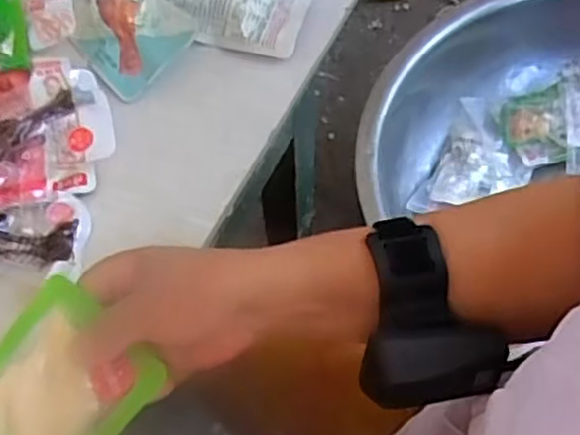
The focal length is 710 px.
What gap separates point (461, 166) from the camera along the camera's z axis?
3.231 feet

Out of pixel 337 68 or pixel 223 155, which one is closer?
pixel 223 155

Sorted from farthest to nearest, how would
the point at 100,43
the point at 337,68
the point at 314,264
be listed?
the point at 337,68 > the point at 100,43 > the point at 314,264

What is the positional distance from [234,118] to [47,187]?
5.53 inches

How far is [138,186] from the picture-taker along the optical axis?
0.48 metres

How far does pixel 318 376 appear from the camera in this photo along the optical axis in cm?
47.5

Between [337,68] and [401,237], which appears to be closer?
[401,237]

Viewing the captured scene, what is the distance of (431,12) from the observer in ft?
4.21

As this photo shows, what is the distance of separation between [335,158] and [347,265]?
29.91 inches

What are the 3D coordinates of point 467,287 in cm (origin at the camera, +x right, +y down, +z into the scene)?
(8.8, 3.5, 35.0)

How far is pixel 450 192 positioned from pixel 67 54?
1.891 feet

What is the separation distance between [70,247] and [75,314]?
0.307ft

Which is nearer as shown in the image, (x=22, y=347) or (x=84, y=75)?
(x=22, y=347)

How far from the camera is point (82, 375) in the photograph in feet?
1.17

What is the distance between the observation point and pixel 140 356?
35.6cm

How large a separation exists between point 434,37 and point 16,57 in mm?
587

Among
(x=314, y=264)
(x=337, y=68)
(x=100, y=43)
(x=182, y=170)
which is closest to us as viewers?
(x=314, y=264)

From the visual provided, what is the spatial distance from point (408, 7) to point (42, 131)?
92.6 centimetres

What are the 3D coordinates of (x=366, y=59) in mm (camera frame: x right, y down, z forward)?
(127, -262, 1178)

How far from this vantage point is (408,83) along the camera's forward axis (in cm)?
97.8

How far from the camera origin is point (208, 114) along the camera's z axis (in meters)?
0.52

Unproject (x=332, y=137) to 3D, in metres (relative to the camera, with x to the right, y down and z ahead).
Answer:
(0.067, -0.126, 1.114)

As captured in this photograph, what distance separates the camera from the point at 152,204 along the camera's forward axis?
0.48 meters
